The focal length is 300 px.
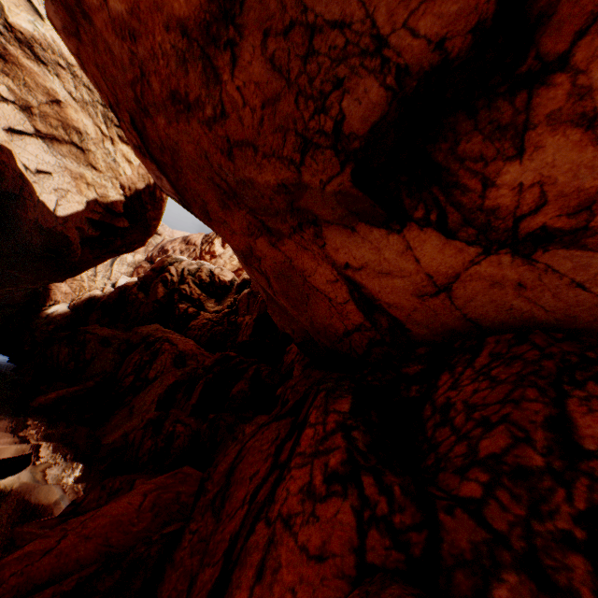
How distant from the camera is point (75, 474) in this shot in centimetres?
1505

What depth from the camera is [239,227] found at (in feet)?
28.7

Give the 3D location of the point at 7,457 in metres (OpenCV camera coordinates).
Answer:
(-14.62, 7.96, 15.02)

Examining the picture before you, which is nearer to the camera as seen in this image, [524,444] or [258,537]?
[524,444]

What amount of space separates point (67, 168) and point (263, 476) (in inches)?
918

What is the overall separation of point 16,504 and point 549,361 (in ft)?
60.1

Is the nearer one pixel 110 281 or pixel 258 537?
pixel 258 537

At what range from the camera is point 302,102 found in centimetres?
511

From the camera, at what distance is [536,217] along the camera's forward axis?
461cm

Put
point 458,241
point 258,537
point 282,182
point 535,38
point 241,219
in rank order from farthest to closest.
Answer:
point 241,219 → point 282,182 → point 458,241 → point 258,537 → point 535,38

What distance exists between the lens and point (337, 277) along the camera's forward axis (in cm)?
800

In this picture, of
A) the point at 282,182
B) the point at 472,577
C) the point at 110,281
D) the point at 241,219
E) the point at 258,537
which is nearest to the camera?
the point at 472,577

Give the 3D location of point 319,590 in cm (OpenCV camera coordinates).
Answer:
(20, 296, 303)

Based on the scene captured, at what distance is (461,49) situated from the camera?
371 centimetres

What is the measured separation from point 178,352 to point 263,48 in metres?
22.9

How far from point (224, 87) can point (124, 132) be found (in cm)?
443

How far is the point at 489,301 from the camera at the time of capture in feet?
19.0

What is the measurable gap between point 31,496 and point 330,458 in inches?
616

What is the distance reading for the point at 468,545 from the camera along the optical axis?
8.77ft

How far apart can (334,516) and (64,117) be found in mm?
24572

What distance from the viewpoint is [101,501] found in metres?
11.9

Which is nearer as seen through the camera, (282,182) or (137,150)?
(282,182)

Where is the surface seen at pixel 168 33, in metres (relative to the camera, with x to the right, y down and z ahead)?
(-2.40, -4.90, 5.51)
